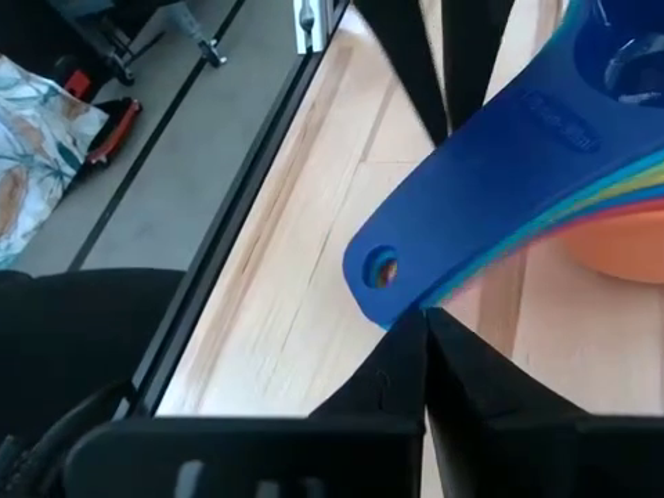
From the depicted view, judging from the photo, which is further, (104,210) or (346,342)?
(104,210)

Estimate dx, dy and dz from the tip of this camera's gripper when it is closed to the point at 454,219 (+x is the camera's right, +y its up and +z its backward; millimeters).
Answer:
(8, 27, -4)

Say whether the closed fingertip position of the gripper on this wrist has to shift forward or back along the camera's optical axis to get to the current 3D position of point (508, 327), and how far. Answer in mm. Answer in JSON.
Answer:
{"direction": "forward", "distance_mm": 38}

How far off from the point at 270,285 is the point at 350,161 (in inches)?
2.84

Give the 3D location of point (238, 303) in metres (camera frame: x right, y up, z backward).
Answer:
(-0.040, -0.024, -0.202)

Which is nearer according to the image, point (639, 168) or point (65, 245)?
point (639, 168)

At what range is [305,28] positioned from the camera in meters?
0.29

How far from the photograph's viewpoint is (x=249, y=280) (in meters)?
0.21

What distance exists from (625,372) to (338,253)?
11.4 cm

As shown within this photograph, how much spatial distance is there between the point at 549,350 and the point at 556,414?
0.296 feet

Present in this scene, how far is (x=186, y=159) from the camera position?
1.62 m

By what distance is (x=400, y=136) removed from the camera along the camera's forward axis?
0.706ft

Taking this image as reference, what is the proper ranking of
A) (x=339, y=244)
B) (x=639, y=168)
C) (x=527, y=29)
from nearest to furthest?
(x=639, y=168), (x=339, y=244), (x=527, y=29)

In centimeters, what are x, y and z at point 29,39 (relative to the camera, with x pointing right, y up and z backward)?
(-112.0, 78.2, -180.5)

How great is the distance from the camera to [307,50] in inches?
11.43

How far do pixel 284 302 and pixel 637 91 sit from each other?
146 millimetres

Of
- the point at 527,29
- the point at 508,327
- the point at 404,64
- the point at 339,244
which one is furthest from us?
the point at 527,29

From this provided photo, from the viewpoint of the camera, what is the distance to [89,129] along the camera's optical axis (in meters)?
1.76

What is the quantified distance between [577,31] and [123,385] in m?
0.21

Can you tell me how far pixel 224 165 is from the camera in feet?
4.95

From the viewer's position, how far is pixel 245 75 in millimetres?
1769

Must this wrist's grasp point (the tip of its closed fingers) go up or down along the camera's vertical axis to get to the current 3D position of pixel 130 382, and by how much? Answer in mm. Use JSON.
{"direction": "down", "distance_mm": 38}

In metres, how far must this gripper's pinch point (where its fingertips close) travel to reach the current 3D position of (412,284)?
0.01

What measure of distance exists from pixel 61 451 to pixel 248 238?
0.364 feet

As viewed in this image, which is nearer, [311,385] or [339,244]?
[311,385]

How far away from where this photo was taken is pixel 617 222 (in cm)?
11.2

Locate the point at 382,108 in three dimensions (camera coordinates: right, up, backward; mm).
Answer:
(27, 73, -232)
